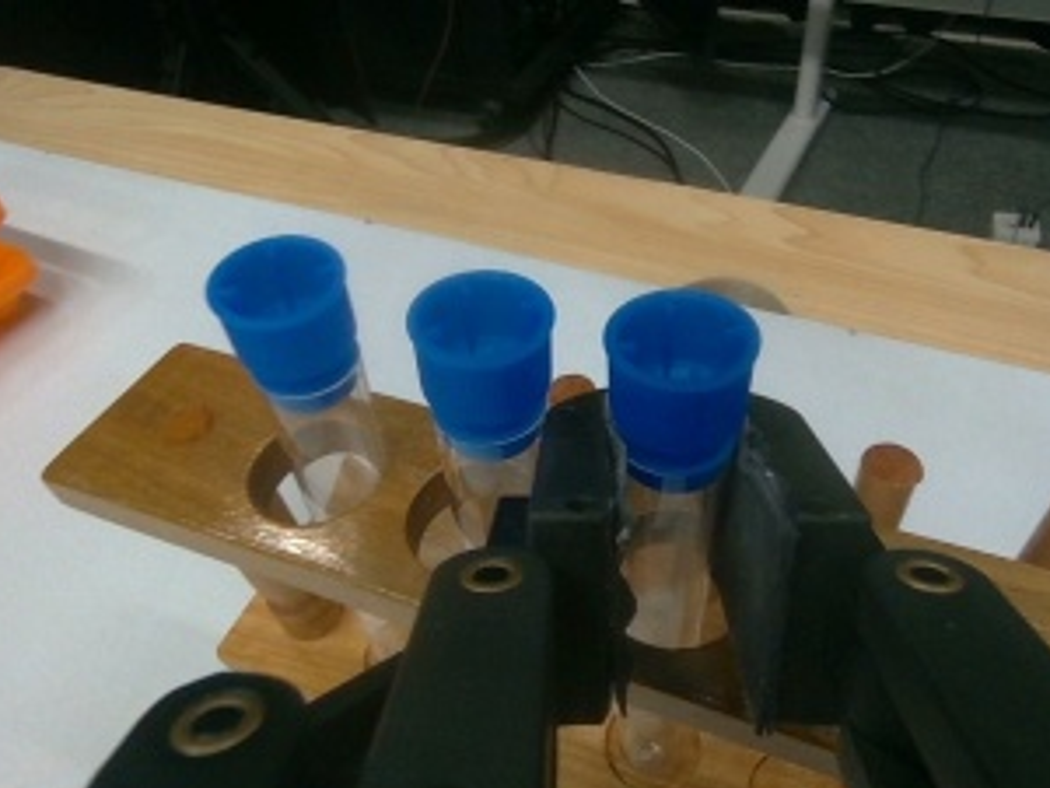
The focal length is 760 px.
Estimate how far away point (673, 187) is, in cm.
36.2
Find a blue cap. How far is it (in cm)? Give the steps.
Pixel: (680, 341)
Endpoints: (654, 485), (690, 292)
Size in the image = √((690 - 654)² + (485 - 292)²) = 196 px
Physical size ≈ 2.0 cm
Distance from the camera = focal length · physical size / size in the image = 760 · 2.0 / 196 = 7.8 cm
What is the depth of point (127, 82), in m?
1.337
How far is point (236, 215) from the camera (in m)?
0.332
